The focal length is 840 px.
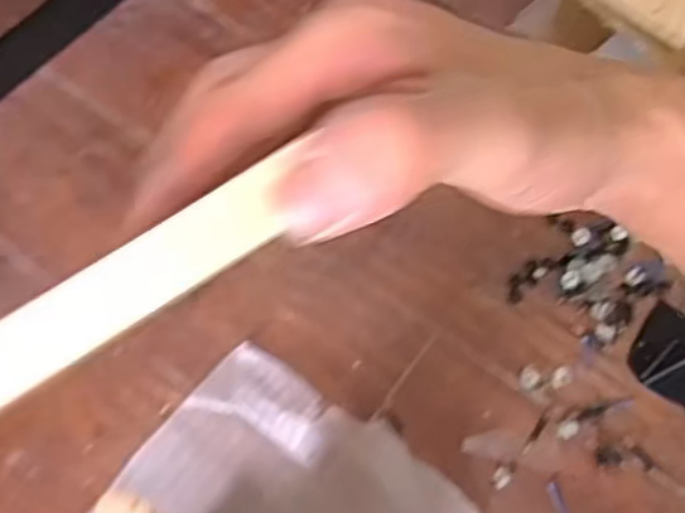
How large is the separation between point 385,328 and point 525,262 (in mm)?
143

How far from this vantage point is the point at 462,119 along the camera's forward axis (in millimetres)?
183

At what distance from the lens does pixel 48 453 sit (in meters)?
0.692

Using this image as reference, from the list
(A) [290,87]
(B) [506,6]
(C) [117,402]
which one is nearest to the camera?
(A) [290,87]

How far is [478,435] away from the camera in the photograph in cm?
68.2

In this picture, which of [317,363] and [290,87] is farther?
[317,363]

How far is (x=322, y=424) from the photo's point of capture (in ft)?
2.203

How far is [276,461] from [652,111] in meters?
0.514

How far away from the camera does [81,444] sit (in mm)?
694

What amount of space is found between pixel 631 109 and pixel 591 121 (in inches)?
0.73

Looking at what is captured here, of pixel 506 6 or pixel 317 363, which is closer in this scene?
pixel 317 363

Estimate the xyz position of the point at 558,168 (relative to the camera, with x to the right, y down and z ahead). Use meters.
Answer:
(0.055, -0.023, 0.209)

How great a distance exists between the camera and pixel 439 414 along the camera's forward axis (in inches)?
27.22

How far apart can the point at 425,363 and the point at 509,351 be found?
0.238ft

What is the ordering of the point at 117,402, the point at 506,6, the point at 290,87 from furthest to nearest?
the point at 506,6 → the point at 117,402 → the point at 290,87

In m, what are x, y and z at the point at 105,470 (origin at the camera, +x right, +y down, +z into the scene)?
(-0.183, 0.167, 0.679)

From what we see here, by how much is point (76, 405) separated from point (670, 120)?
0.595 metres

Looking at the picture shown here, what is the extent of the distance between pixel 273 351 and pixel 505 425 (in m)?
0.205

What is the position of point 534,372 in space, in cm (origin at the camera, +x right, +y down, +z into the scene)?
(16.3, 9.8, 69.8)

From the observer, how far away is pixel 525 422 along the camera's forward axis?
0.681 m

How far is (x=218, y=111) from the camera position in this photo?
0.223 meters

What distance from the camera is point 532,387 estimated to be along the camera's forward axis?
2.274 ft
